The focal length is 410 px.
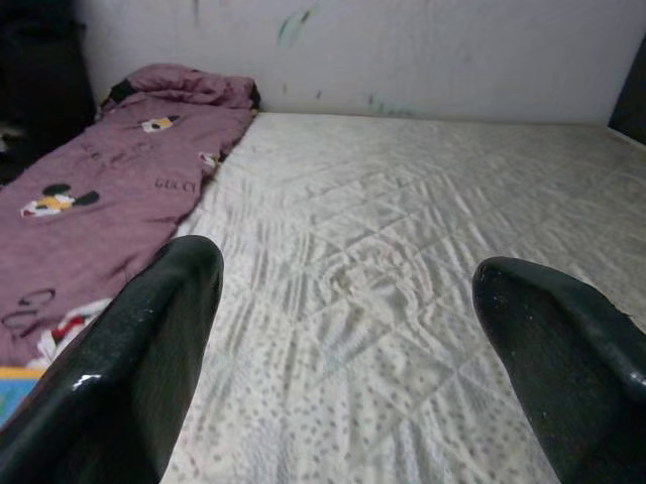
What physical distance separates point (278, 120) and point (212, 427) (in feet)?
3.47

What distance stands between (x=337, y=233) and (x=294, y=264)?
0.12 m

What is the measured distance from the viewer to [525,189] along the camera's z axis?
96.4cm

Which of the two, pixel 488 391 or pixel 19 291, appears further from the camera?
pixel 19 291

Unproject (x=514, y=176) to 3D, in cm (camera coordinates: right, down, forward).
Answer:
(47.0, -16.4, 101.9)

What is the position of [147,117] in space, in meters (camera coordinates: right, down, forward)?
(-0.514, -0.364, 1.192)

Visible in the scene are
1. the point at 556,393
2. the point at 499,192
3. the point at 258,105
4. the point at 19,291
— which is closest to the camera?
the point at 556,393

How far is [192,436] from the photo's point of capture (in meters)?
0.42

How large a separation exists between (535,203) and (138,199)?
837mm

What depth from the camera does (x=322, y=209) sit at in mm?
839

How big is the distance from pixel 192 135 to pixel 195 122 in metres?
0.10

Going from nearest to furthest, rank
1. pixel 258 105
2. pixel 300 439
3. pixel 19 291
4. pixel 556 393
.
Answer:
pixel 556 393 < pixel 300 439 < pixel 19 291 < pixel 258 105

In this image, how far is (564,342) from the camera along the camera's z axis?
0.225 ft

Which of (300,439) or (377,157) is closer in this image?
(300,439)

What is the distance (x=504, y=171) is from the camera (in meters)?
1.04

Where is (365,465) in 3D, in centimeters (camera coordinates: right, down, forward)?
(4.0, 21.9, 40.4)

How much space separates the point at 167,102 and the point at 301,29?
1.573ft

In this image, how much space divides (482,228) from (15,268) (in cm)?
80.0

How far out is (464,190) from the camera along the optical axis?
36.90 inches

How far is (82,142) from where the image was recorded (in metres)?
1.02

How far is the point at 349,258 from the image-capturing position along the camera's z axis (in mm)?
699

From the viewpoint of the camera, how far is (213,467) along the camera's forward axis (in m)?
0.40

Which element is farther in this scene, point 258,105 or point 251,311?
point 258,105
